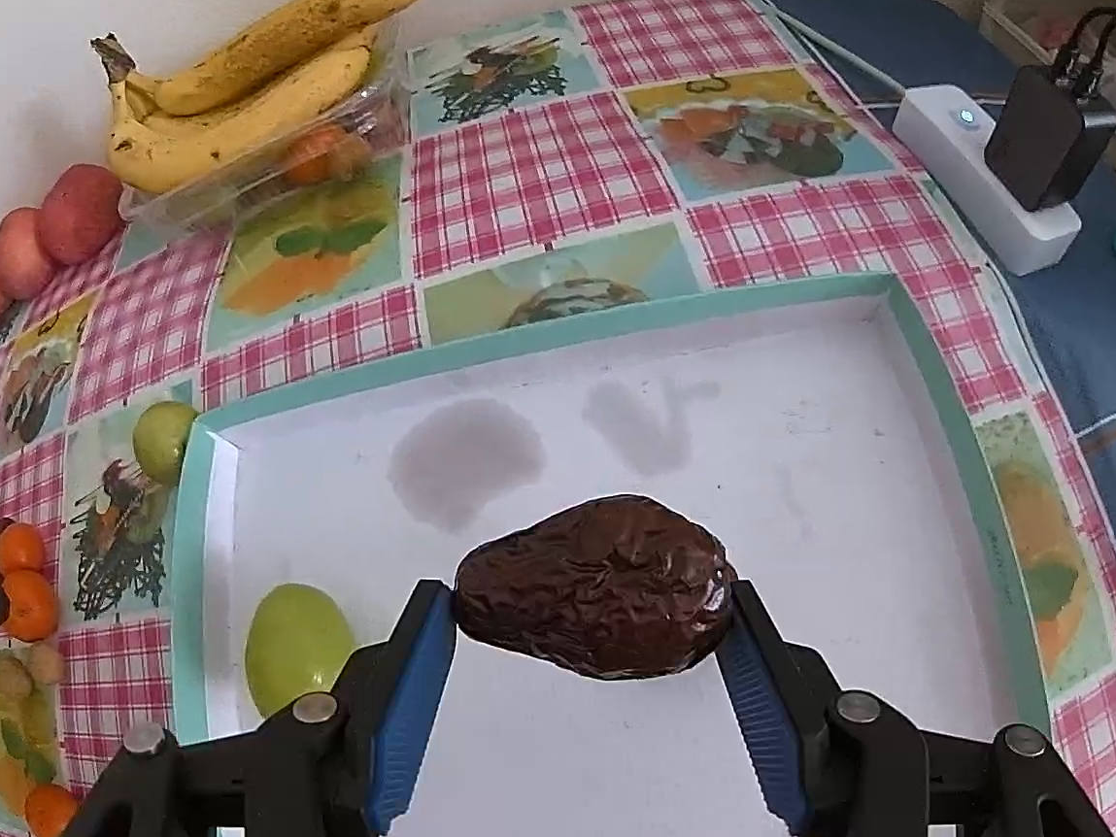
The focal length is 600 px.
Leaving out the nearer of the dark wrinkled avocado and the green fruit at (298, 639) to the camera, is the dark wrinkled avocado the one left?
No.
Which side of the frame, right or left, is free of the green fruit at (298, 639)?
Right.
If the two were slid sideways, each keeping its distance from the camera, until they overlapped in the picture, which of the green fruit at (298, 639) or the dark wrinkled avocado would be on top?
The dark wrinkled avocado.
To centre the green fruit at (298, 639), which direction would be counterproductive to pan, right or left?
Right.
